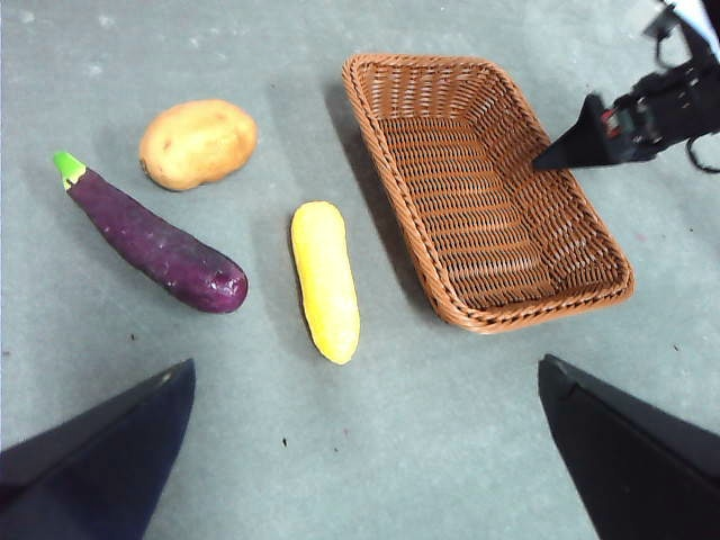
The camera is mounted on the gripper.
**Question:** how wide is the oval tan potato, more than 5.3 in? Yes or no?
**Answer:** No.

**Question:** In the real world, how long is the bumpy yellow cob?
**Answer:** 5.2 in.

**Question:** What would the oval tan potato measure tip to tip?
**Answer:** 3.7 in.

**Question:** Determine the physical width of the bumpy yellow cob.
**Answer:** 1.6 in.

